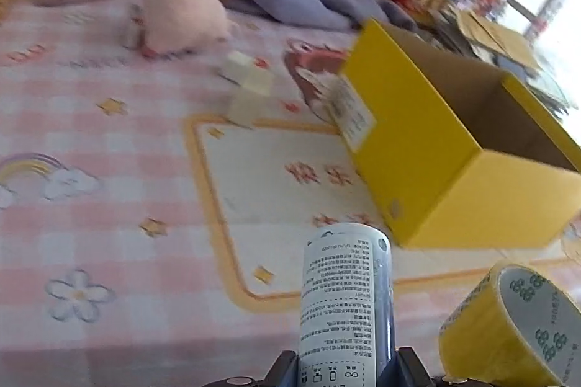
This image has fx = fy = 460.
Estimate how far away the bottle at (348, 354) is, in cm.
13.5
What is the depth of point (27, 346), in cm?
20.2
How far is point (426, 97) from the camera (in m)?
0.372
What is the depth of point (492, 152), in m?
0.333
